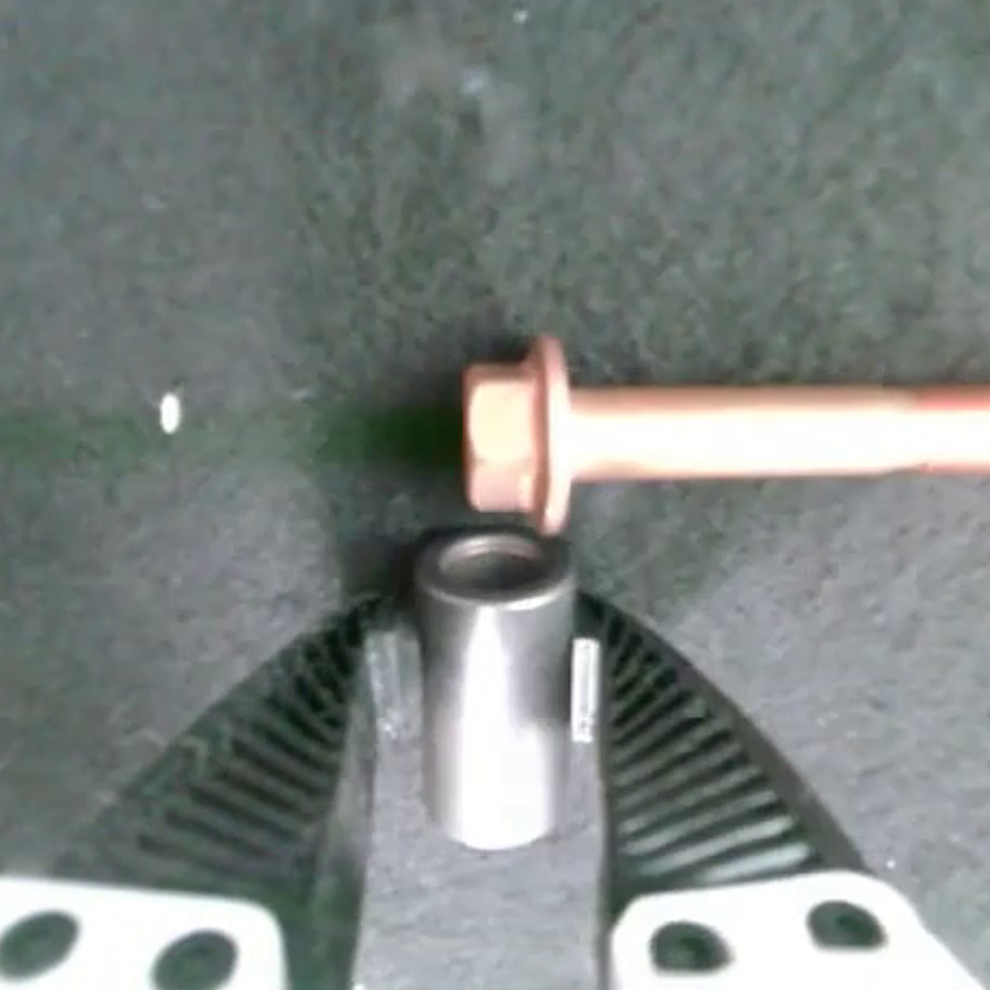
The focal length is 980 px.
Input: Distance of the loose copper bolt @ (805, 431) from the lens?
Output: Approximately 12 cm.
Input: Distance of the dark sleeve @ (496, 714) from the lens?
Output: Approximately 12 cm.
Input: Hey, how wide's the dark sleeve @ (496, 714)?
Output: Looks like 2 cm.
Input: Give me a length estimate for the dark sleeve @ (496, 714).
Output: It's 4 cm long.
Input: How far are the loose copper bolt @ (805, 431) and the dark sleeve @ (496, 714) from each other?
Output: My estimate is 5 cm.
